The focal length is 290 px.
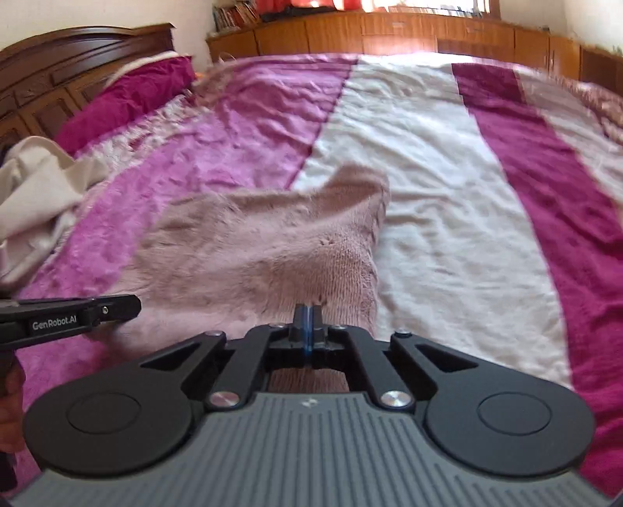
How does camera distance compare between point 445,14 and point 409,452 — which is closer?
point 409,452

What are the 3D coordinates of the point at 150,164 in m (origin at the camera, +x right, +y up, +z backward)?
(-0.354, 0.175, -0.555)

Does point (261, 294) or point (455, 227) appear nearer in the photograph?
point (261, 294)

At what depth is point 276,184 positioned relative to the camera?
389 millimetres

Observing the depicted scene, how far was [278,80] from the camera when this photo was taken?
0.69 meters

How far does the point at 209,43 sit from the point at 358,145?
2265 mm

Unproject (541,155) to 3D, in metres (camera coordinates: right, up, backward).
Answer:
(0.377, 0.145, -0.348)

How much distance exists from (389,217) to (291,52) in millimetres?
2087

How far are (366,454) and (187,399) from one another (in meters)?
0.04

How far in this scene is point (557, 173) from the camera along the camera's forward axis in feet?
1.01

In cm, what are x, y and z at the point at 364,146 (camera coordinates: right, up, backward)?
(8.1, 15.0, -42.5)

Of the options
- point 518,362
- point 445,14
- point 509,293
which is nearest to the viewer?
point 518,362

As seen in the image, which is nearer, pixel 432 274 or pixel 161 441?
pixel 161 441

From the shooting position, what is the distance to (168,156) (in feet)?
1.86

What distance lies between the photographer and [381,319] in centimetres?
21.1

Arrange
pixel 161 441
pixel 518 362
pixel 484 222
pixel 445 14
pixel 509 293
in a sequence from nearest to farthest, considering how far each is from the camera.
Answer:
pixel 161 441, pixel 518 362, pixel 509 293, pixel 484 222, pixel 445 14

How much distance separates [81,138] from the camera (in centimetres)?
58.8

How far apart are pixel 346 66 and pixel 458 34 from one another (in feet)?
5.01

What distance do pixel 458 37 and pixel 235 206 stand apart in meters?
2.16

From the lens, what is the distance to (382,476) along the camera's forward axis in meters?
0.04

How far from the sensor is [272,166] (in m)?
0.43

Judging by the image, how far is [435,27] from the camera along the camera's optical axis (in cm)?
148.1

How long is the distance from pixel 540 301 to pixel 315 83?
696 mm
